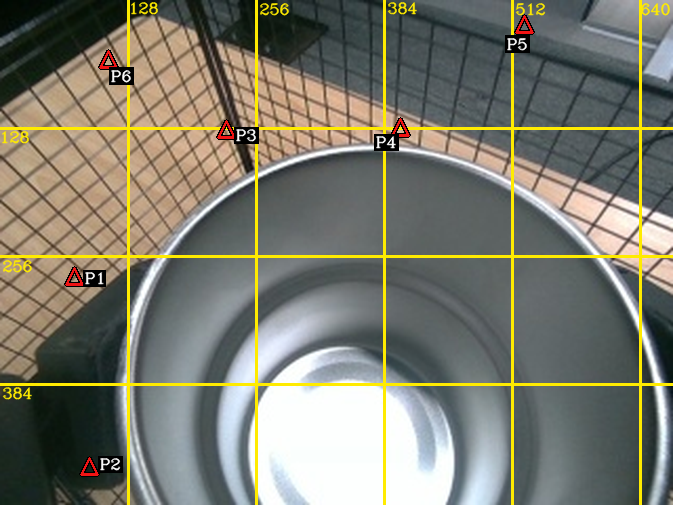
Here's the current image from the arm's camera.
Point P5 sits 144 centimetres from the camera.
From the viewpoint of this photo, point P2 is 6 centimetres away.
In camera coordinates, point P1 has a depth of 30 centimetres.
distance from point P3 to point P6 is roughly 18 centimetres
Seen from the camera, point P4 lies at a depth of 36 centimetres.
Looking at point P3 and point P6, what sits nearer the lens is point P3.
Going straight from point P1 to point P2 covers 27 centimetres.
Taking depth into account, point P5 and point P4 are 136 centimetres apart.
